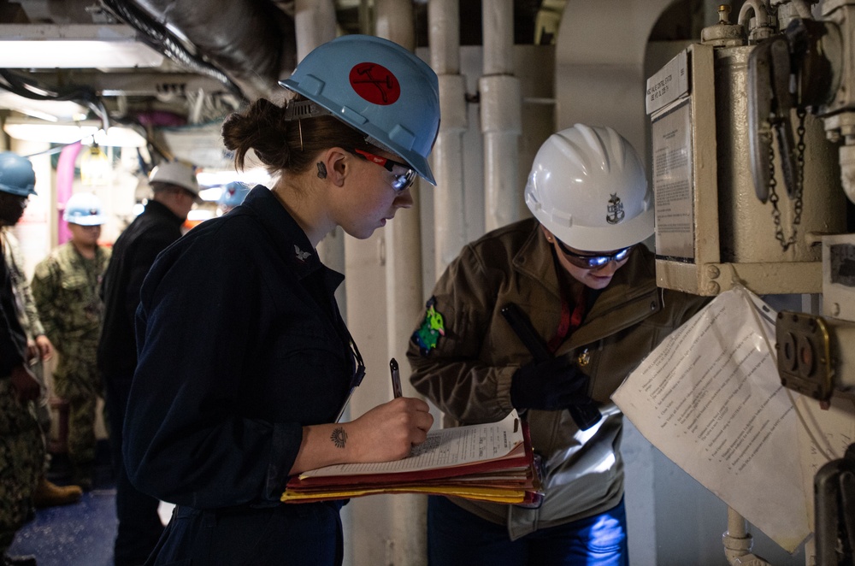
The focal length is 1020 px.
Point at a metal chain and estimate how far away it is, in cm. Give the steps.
Location: (798, 186)
Edge pixels: (782, 248), (799, 106)
Size in the image = √((799 - 782)² + (248 - 106)²) = 143 px
Physical size ≈ 16.8 cm
Depth = focal length × physical size / size in the image = 1020 × 16.8 / 143 = 119.8 cm
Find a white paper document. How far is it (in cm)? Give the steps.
Location: (725, 412)
Edge pixels: (686, 322), (789, 551)
Size in the image = √((789 - 686)² + (551 - 322)²) = 251 px
Physical size ≈ 30.8 cm
Depth = focal length × physical size / size in the image = 1020 × 30.8 / 251 = 125.2 cm
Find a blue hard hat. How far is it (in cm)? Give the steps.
Location: (375, 94)
Edge pixels: (312, 51), (435, 133)
Size in the image = √((435 - 312)² + (133 - 51)²) = 148 px
Physical size ≈ 20.6 cm
Depth = focal length × physical size / size in the image = 1020 × 20.6 / 148 = 142.0 cm
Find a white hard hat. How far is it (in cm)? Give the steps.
Location: (590, 189)
Edge pixels: (545, 141), (638, 242)
Size in the image = √((638 - 545)² + (242 - 141)²) = 137 px
Physical size ≈ 24.2 cm
Depth = focal length × physical size / size in the image = 1020 × 24.2 / 137 = 180.2 cm
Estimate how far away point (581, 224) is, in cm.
181.0
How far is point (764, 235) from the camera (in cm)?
122.0
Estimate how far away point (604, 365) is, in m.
1.83
